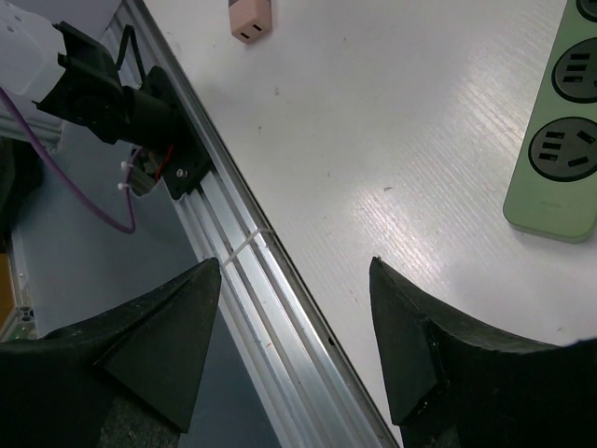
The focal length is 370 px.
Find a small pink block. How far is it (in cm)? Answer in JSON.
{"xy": [256, 23], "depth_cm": 38.1}
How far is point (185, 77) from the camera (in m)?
0.476
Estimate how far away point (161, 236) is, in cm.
45.5
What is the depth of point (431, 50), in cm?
28.5
